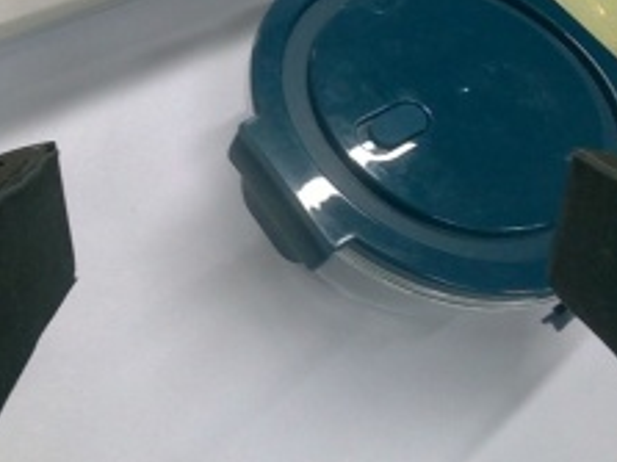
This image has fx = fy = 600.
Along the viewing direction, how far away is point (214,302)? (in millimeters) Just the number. 226
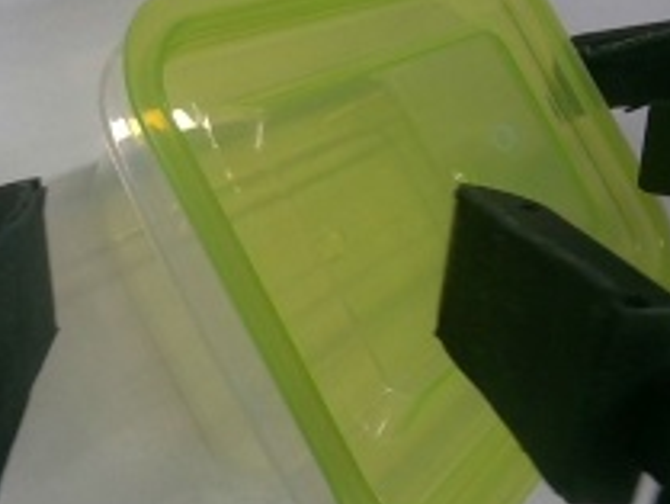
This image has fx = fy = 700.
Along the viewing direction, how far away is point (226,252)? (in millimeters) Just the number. 109
